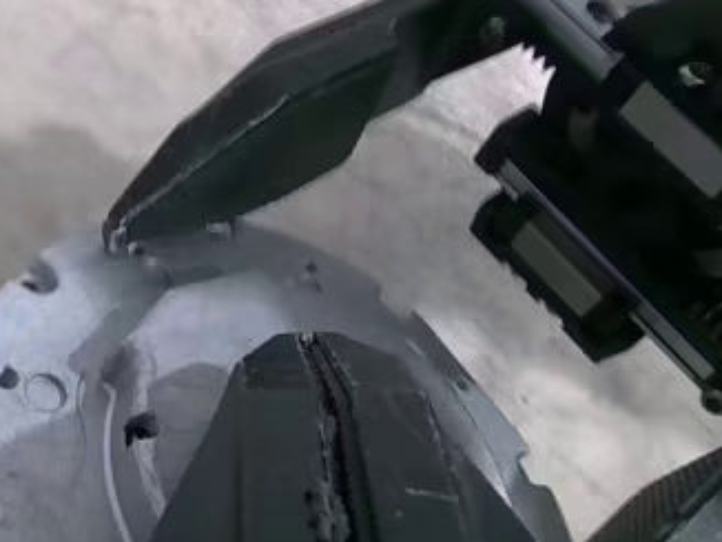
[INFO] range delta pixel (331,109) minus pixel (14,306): 0.9 inches
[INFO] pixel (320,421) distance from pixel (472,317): 5.8 inches
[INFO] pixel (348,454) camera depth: 2.8 inches
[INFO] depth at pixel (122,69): 7.8 inches
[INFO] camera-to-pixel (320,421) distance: 3.0 inches
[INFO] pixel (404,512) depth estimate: 2.5 inches
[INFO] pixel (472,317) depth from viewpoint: 8.7 inches
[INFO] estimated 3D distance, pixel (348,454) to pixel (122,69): 6.0 inches
